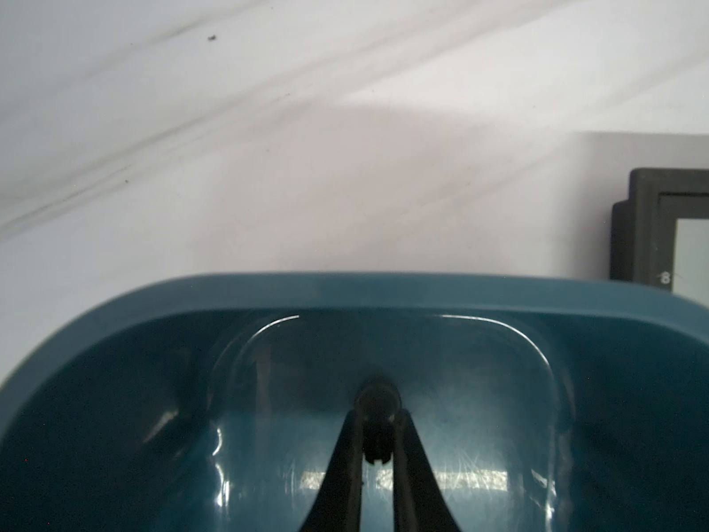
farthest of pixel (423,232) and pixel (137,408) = pixel (423,232)
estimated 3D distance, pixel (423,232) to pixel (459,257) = 0.6 inches
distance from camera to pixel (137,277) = 4.9 inches
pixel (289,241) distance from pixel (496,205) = 3.2 inches
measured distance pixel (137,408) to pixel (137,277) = 2.2 inches
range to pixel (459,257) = 4.5 inches
